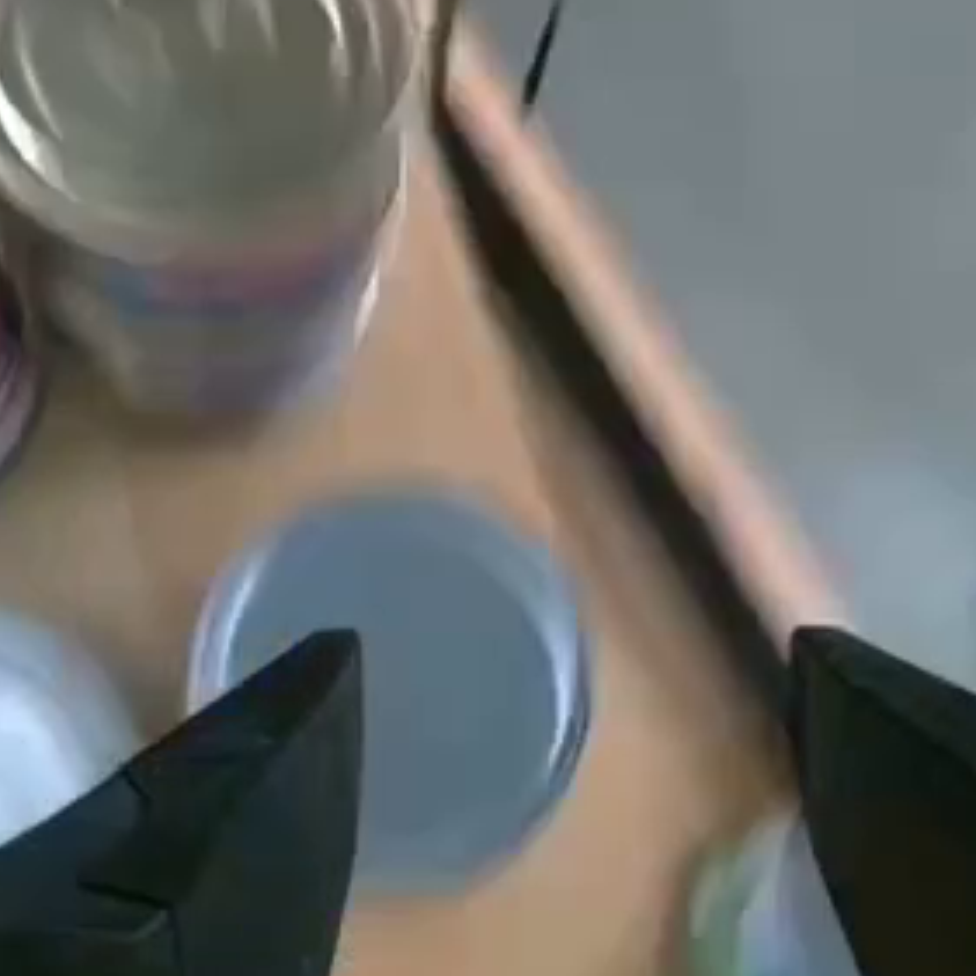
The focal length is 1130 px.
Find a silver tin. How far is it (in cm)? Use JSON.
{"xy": [401, 564], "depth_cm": 21.9}
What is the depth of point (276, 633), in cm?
21.2
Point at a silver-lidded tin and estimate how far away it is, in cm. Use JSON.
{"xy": [182, 12], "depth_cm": 20.3}
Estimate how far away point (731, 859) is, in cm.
31.8
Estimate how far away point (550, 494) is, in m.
0.357
